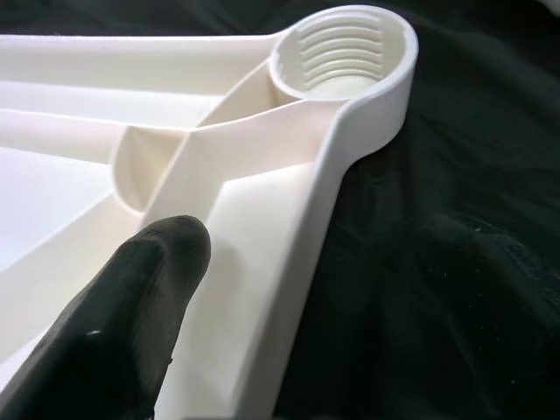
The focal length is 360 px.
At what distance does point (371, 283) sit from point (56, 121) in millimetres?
165

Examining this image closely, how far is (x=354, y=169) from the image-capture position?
5.88 inches

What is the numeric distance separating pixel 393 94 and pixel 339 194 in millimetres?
42

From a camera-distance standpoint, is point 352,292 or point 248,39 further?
point 248,39

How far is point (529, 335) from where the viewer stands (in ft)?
0.199

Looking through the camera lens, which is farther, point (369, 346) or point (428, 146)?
point (428, 146)

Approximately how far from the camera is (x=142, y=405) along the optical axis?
62mm

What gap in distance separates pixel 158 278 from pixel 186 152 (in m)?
0.078

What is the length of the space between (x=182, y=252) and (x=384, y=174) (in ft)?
0.301

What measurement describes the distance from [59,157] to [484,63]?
0.684ft

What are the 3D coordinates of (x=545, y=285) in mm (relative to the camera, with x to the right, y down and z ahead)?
(46, 13, 63)

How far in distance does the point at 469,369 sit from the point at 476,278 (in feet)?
0.094

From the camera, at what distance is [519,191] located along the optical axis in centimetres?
12.6

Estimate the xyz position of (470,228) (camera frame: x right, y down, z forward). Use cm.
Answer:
(4.3, 0.5, 8.2)

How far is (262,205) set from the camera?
0.451 feet

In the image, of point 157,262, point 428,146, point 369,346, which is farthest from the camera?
point 428,146

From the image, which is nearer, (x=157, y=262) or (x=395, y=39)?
(x=157, y=262)

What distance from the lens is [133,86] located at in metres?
0.209

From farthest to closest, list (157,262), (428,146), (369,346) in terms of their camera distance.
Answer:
(428,146) → (369,346) → (157,262)

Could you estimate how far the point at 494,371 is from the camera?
0.069m

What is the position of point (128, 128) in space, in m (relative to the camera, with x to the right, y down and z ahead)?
(-0.065, -0.034, 0.149)

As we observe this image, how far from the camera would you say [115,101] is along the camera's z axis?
20.7 centimetres

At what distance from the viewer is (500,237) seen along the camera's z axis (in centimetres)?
7.6
